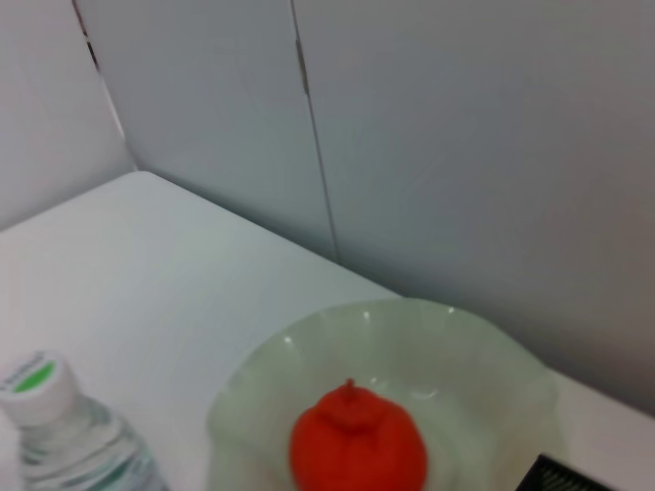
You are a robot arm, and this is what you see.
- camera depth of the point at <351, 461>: 36 centimetres
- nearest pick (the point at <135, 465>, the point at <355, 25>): the point at <135, 465>
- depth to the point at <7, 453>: 47 centimetres
